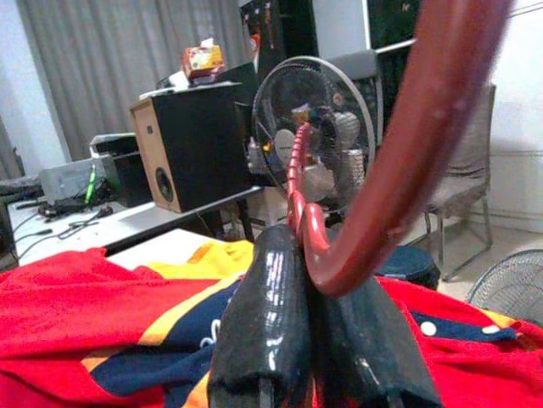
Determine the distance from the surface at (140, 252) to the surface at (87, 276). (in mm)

Around 359 mm

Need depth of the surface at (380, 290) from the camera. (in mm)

Around 67 mm

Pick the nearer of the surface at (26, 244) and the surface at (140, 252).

The surface at (140, 252)

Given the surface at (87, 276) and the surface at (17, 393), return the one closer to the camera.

The surface at (17, 393)

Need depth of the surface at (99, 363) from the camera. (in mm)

Around 312 mm

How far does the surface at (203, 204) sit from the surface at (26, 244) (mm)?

Around 533 mm

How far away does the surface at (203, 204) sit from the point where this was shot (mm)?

Around 1076 mm

